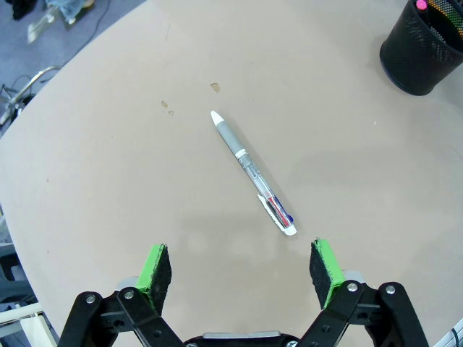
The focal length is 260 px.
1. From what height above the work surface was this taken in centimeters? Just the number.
24.5
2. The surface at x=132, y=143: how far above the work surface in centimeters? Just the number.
0.0
